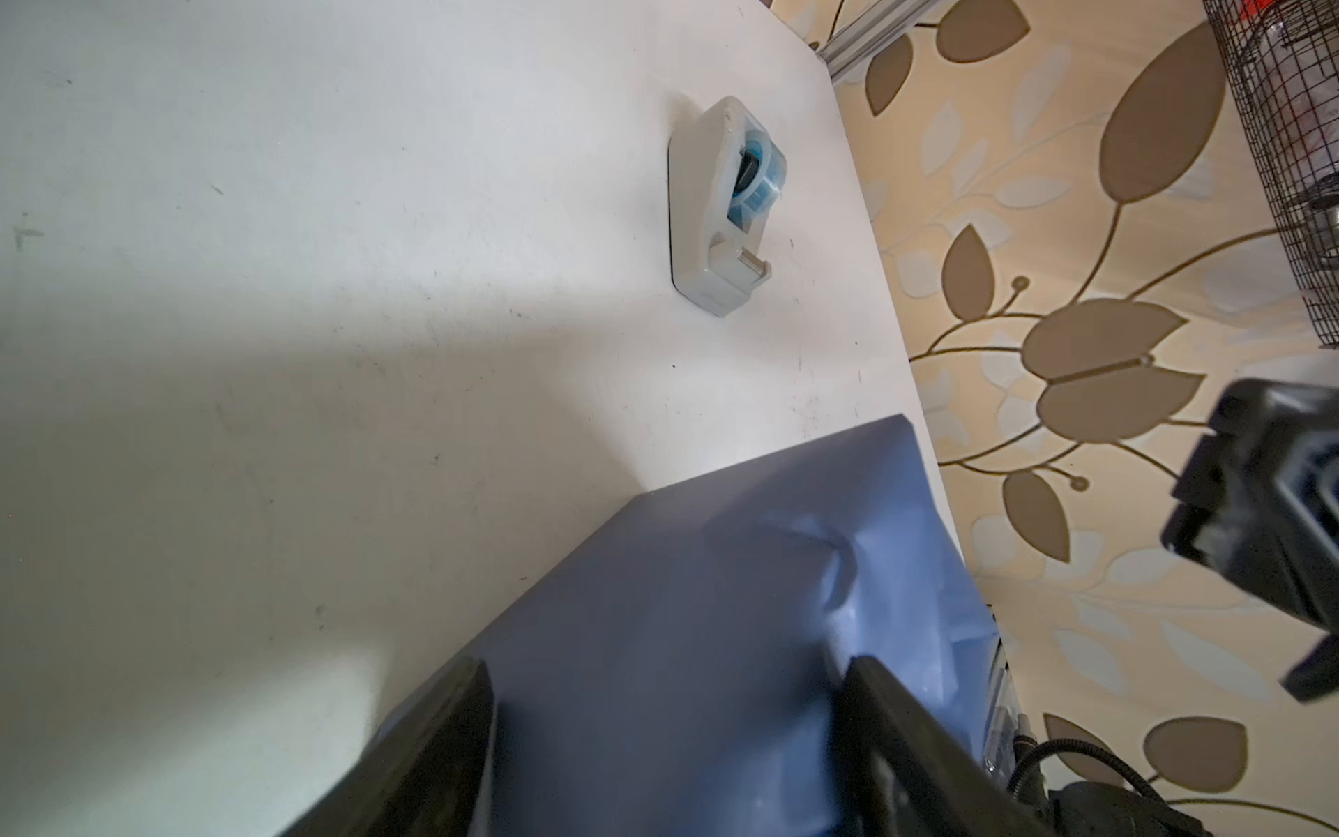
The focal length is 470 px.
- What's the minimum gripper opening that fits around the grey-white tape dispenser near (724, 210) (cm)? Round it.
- 6 centimetres.
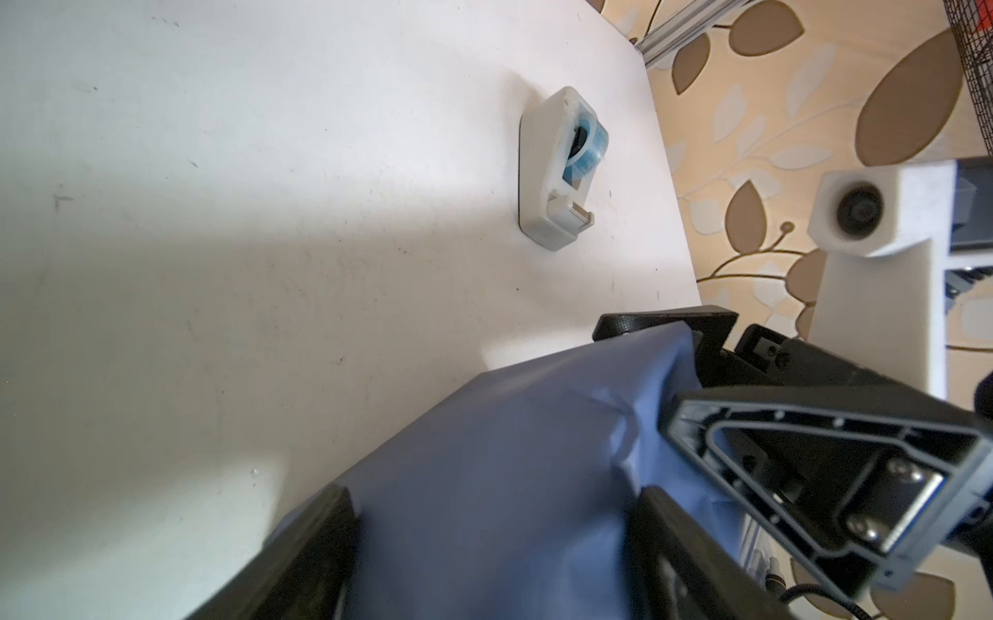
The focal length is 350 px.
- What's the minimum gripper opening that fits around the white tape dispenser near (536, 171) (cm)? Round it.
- 6 centimetres.
